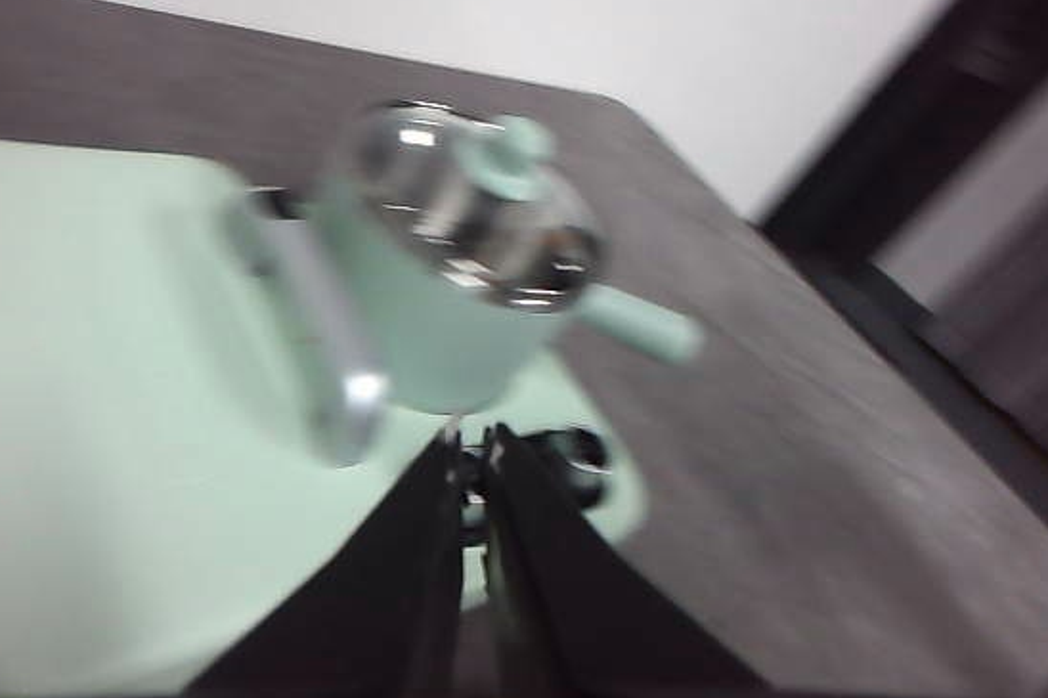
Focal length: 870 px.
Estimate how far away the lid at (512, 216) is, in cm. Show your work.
True span: about 15.1 cm
Endpoints: (373, 108), (592, 279)
Span in the image = sqrt((592 - 373)^2 + (279 - 108)^2) = 278 px
Distance = focal length * true span / span in the image = 870 * 15.1 / 278 = 47.3 cm
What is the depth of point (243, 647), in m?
0.073
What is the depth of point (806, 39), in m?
1.247
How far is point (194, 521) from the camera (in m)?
0.300
